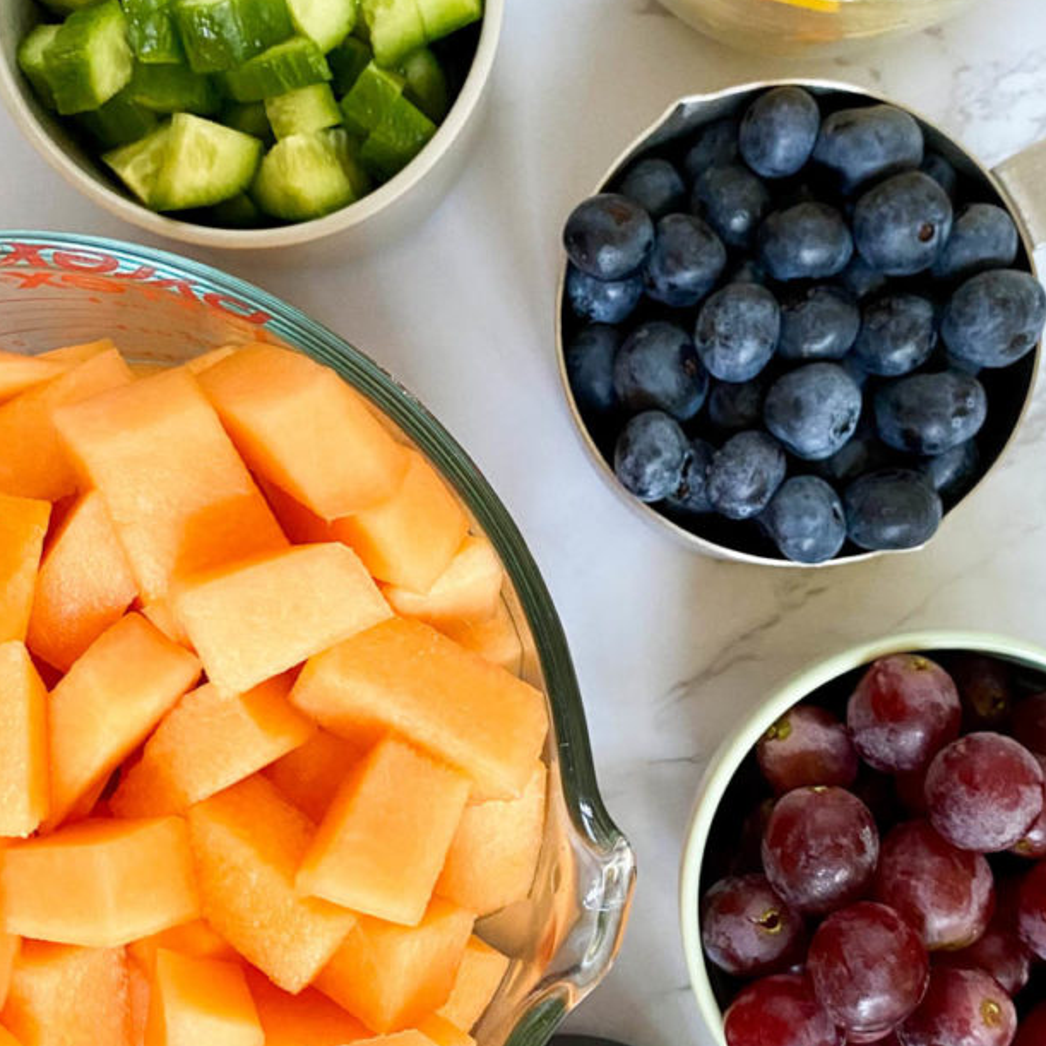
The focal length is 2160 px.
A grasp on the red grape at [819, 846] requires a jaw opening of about two centimetres.
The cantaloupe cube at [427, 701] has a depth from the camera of thirty centimetres.
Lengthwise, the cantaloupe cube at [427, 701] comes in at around three centimetres.
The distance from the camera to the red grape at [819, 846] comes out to thirty-five centimetres.
